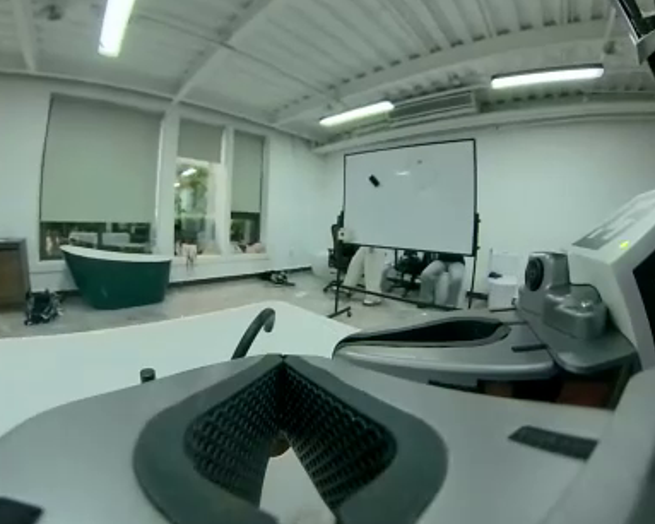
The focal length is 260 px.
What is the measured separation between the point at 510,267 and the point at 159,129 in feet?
17.045

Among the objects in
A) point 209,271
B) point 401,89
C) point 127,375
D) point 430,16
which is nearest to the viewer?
point 127,375

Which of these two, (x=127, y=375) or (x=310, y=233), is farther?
(x=310, y=233)

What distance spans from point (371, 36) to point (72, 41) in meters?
3.112

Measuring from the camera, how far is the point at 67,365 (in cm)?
61.2

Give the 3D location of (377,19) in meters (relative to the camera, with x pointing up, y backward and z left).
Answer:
(2.136, -1.767, -0.546)

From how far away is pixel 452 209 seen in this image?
6.462 feet

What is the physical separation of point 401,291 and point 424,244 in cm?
200.7

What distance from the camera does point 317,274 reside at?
489.5 centimetres

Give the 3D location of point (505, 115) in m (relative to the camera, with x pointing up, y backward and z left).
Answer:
(1.894, -2.966, -2.524)

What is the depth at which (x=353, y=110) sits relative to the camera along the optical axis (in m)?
3.200

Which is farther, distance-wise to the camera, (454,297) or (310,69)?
(454,297)

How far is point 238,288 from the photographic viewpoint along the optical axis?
3696mm

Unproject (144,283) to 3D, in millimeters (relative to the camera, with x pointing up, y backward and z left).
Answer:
(-286, -2425, 1993)

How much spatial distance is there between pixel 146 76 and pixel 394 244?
3.563 meters

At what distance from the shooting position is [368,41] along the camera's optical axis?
210.6cm

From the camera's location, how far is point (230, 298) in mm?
3217

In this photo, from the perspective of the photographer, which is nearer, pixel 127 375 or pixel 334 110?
pixel 127 375

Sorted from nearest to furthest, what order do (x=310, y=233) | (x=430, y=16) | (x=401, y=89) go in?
(x=430, y=16) → (x=401, y=89) → (x=310, y=233)

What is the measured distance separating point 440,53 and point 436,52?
1.76 inches

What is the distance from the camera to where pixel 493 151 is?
136.67 inches

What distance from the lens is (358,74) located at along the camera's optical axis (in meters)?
2.761

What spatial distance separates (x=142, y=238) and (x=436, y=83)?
4523 mm
